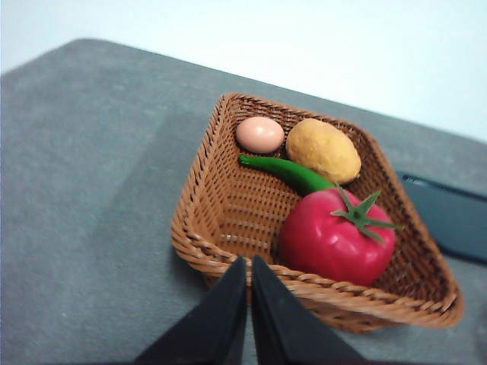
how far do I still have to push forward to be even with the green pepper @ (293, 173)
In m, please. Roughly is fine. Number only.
0.24
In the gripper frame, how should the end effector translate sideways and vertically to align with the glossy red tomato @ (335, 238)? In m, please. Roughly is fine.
right: 0.05; down: 0.04
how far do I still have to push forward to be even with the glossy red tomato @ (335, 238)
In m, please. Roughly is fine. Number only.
0.09
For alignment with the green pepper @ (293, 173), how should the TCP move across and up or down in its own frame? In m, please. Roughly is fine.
right: 0.05; down: 0.05
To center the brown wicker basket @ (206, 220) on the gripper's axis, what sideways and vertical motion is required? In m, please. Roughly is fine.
left: 0.03; down: 0.05
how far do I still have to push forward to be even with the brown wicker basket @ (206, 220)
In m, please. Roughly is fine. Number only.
0.13
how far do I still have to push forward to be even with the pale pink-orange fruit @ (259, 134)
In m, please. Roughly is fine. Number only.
0.29
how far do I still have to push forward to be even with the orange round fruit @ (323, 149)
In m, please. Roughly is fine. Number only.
0.26
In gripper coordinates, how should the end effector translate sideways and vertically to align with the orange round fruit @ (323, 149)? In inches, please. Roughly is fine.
right: 3; down: 1
